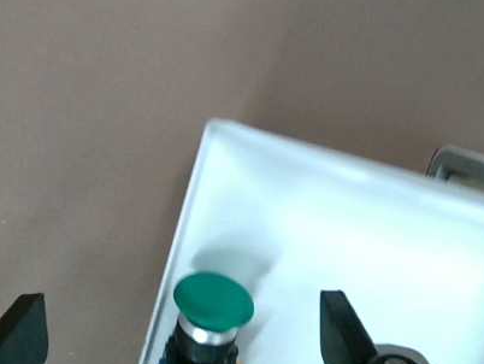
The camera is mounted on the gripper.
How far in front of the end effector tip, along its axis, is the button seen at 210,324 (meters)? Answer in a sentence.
The fingertips would draw even with the button seen at 210,324 after a forward move of 0.043m.
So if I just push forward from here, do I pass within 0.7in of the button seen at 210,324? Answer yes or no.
No.
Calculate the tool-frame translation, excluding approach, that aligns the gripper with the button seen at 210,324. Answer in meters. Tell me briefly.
Move the gripper 0.010m right and 0.033m down.
